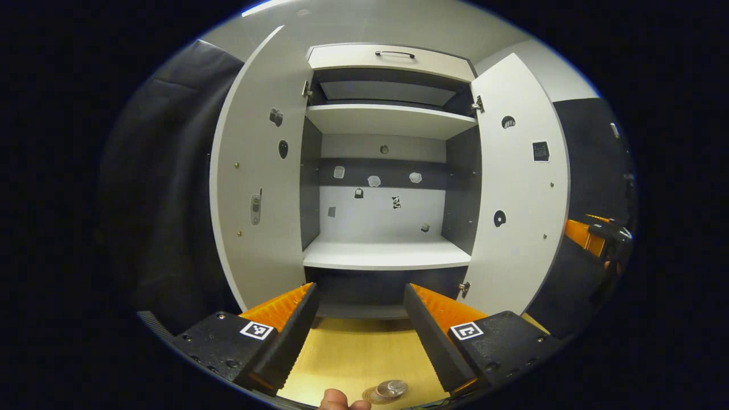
Camera-to-white cabinet seen at <387, 253> range, in centimeters? Reply in plain English. The white cabinet seen at <387, 253> sits 47.3cm from the camera.
Camera-to-spot at <467, 149> range, in centimeters? Reply in plain English. The spot at <467, 149> sits 45.8cm from the camera.
Camera-to-spot at <435, 127> range, in centimeters? Reply in plain English. The spot at <435, 127> sits 49.3cm from the camera.
